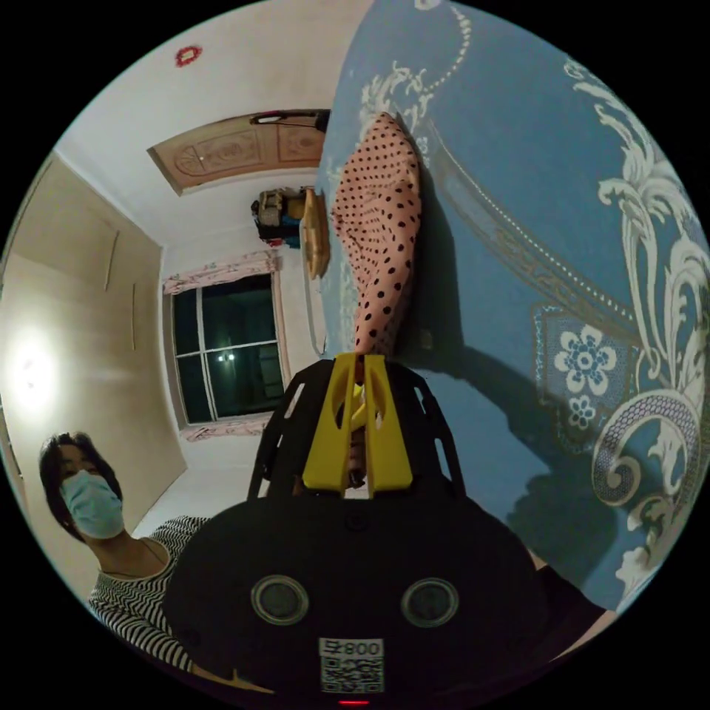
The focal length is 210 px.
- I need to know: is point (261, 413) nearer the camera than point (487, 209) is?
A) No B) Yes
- A
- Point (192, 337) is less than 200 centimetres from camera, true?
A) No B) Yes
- A
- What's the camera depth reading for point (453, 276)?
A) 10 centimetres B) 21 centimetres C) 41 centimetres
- B
